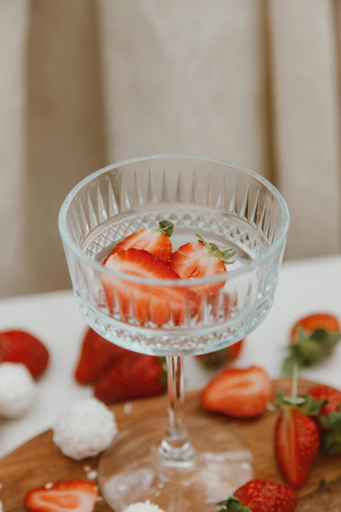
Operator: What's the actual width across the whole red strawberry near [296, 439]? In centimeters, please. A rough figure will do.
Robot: 2 cm.
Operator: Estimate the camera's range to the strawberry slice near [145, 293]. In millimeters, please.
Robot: 395 mm.
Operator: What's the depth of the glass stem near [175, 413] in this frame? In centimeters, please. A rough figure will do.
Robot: 49 cm.
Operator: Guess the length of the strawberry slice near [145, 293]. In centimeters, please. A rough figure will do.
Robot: 4 cm.
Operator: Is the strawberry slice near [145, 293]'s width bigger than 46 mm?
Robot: No.
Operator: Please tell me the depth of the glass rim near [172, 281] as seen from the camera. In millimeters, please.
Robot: 389 mm.
